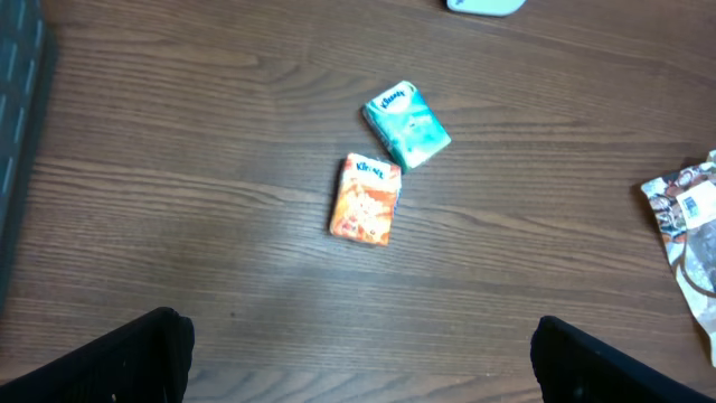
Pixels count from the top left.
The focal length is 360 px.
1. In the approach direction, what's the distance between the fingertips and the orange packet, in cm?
22.0 cm
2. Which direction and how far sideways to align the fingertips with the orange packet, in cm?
right 0.9 cm
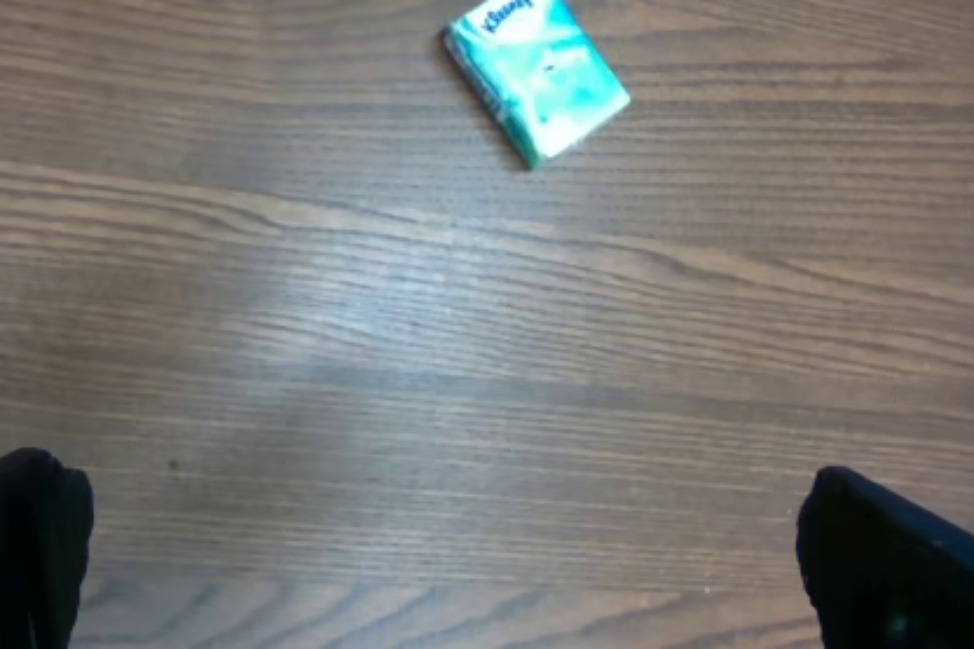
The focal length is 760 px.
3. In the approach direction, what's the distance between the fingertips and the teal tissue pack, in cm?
26.0 cm
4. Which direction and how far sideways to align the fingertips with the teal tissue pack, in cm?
right 4.8 cm
